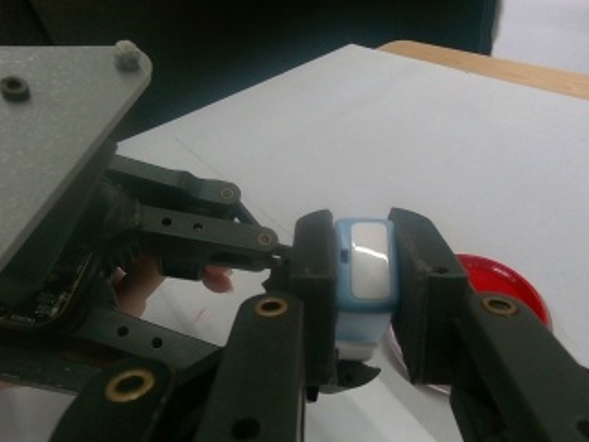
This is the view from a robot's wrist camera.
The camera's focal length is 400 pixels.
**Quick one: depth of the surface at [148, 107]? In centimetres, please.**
about 110 cm

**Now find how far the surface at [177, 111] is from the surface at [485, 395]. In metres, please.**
about 1.17 m

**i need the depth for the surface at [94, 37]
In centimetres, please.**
about 97 cm

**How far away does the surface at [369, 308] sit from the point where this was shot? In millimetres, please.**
about 85 mm

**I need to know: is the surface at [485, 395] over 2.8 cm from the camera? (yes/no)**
yes

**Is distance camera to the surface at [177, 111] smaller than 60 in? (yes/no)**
yes

